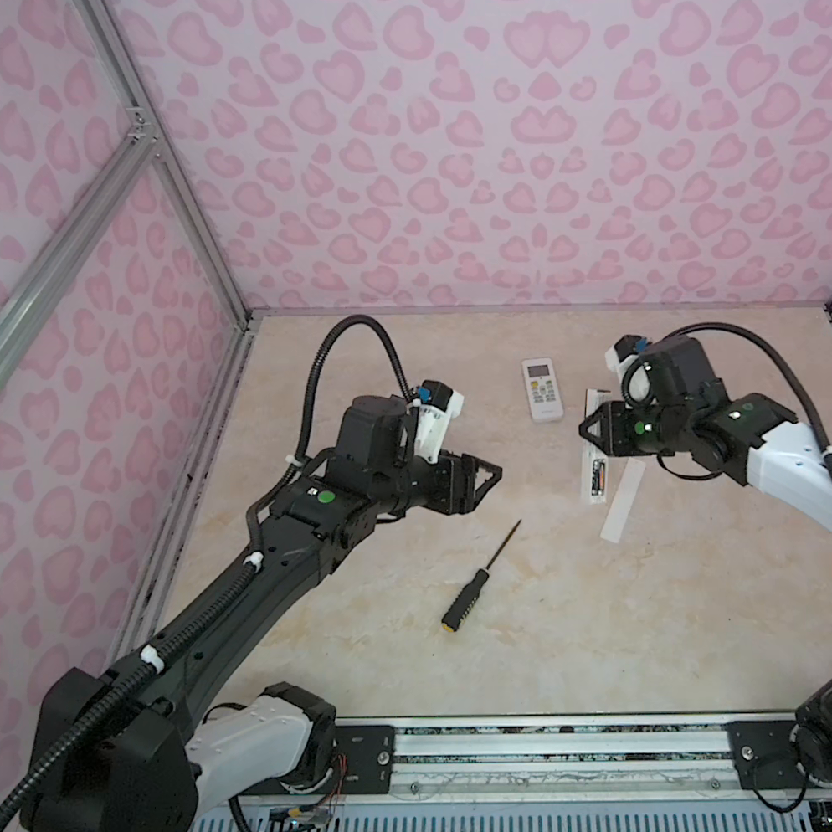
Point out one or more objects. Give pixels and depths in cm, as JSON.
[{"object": "black handled screwdriver", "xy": [466, 601], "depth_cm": 85.3}, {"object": "aluminium diagonal frame bar", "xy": [77, 228], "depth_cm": 77.5}, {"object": "white remote", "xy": [541, 382], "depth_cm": 110.0}]
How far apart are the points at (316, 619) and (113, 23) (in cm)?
84.7
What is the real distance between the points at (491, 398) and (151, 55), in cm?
72.1
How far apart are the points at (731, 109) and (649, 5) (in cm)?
21.1
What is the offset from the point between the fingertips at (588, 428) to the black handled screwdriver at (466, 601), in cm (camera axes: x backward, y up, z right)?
-0.8, -23.6, -16.4
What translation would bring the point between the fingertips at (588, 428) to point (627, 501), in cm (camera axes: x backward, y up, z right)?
-12.1, -12.5, 7.6
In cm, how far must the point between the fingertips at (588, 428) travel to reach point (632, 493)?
19.1
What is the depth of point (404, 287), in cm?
122.1
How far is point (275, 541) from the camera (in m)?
0.535
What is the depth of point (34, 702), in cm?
73.7
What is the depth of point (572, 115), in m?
0.968
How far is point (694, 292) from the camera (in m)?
1.247
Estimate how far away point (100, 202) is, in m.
0.813
